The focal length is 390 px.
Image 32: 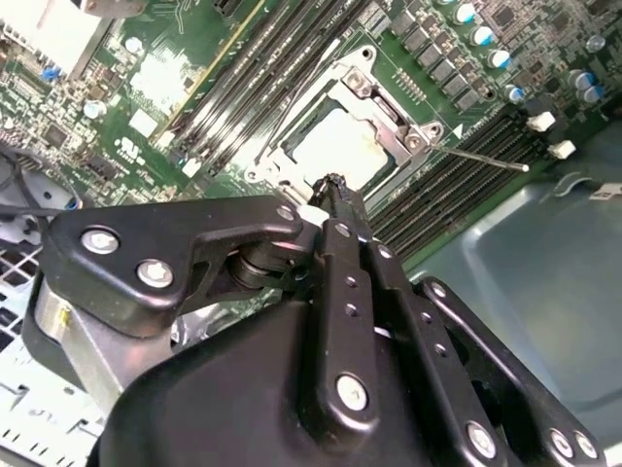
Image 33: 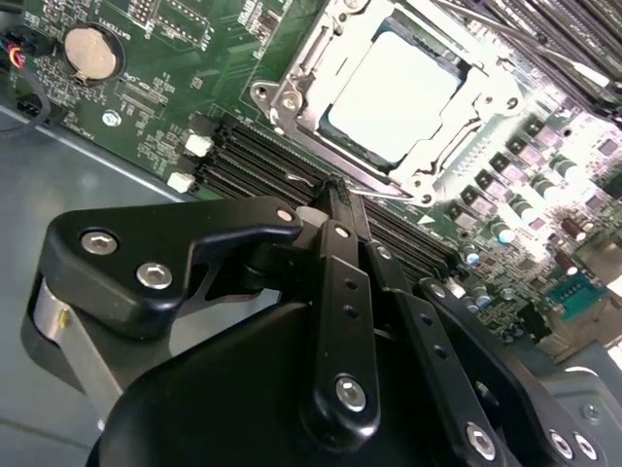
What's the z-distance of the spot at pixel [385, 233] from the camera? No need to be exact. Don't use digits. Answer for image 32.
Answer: twenty-five centimetres
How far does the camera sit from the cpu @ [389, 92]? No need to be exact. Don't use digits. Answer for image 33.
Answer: sixteen centimetres
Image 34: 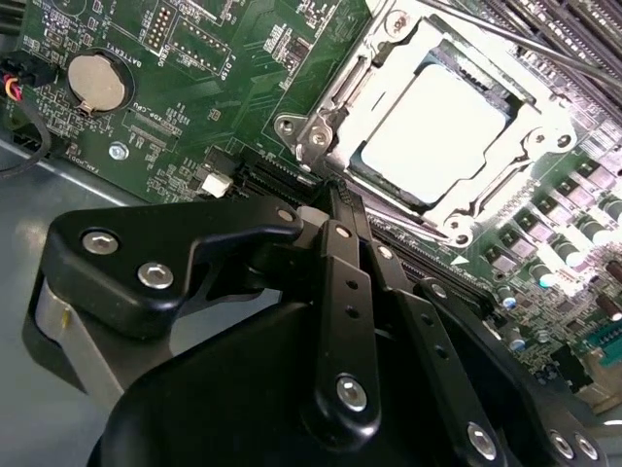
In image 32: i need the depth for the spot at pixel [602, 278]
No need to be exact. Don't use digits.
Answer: sixteen centimetres
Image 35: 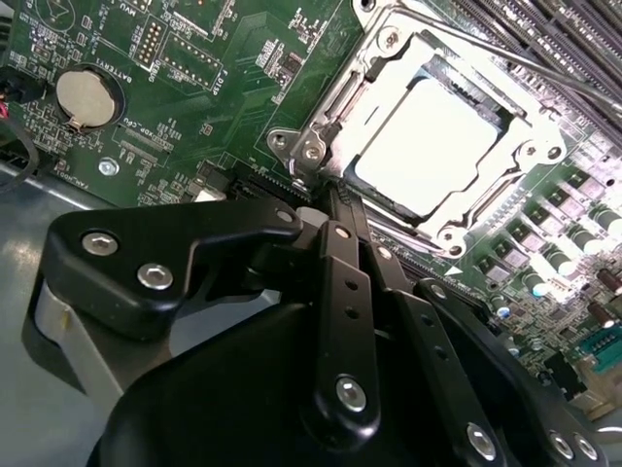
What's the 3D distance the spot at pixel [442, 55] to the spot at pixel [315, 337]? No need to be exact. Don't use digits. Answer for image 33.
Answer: thirteen centimetres
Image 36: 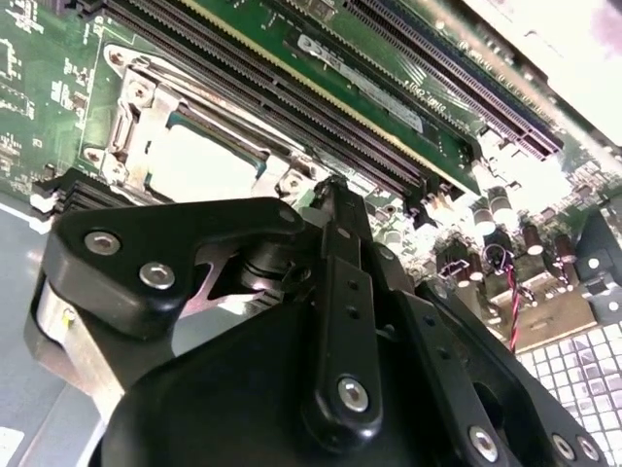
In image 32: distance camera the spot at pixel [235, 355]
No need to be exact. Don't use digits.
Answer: seven centimetres
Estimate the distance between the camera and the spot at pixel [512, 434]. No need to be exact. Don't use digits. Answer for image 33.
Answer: nine centimetres
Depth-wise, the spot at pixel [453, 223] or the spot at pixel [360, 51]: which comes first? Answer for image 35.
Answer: the spot at pixel [360, 51]
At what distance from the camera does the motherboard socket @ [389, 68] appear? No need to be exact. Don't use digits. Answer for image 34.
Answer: thirteen centimetres
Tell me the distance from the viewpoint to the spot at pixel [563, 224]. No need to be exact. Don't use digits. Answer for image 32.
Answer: nineteen centimetres
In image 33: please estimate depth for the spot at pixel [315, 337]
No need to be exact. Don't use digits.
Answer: eight centimetres
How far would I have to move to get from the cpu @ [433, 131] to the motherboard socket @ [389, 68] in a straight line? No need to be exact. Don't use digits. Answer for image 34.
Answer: three centimetres
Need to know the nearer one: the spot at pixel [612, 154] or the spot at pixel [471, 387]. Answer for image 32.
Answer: the spot at pixel [471, 387]
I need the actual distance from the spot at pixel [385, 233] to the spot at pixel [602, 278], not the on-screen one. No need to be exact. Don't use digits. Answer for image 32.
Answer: twelve centimetres
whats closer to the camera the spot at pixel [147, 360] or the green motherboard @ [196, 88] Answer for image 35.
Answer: the spot at pixel [147, 360]
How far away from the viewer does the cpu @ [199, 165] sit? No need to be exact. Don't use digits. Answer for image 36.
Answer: seventeen centimetres
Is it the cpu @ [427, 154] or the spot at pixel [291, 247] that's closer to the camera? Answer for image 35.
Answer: the spot at pixel [291, 247]
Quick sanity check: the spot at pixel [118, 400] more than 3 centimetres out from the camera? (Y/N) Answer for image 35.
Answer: Y
